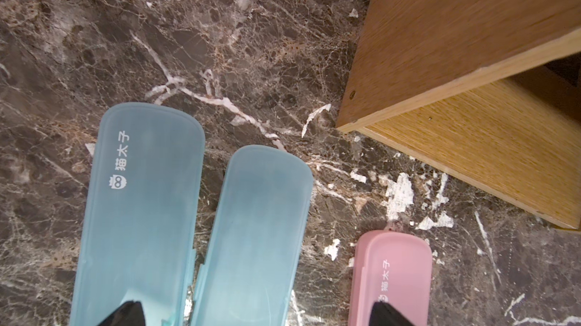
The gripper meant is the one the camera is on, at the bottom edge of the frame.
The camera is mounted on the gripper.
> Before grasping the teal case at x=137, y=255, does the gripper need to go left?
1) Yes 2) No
1)
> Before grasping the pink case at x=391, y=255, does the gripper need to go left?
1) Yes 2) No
2)
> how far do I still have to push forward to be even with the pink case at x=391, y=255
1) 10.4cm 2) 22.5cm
1)
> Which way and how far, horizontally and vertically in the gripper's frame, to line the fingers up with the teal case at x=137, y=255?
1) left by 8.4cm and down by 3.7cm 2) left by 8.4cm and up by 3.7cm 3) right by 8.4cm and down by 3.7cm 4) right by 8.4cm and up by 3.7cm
1)
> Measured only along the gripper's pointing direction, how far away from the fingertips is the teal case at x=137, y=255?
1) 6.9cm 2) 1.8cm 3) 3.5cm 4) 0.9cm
1)
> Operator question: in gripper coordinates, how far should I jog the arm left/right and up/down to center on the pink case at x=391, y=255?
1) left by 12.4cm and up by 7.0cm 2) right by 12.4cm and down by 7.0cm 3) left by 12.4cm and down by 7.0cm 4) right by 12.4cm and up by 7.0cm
2)
